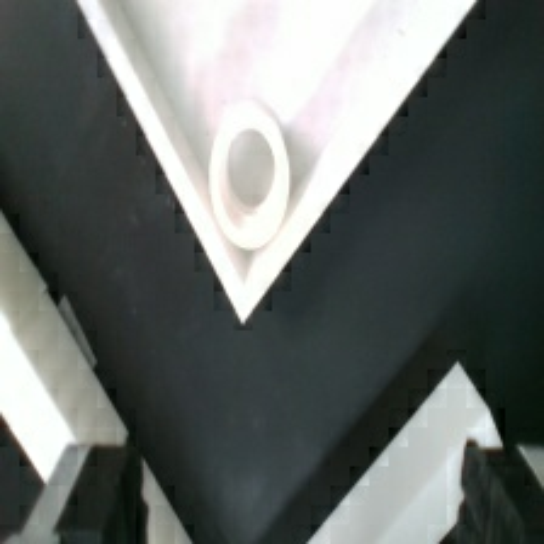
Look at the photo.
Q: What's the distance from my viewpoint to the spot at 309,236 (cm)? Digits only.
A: 19.5
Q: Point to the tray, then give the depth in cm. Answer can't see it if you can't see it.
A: 171,74, 18.2 centimetres
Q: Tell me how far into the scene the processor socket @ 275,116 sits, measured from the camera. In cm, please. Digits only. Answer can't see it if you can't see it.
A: can't see it
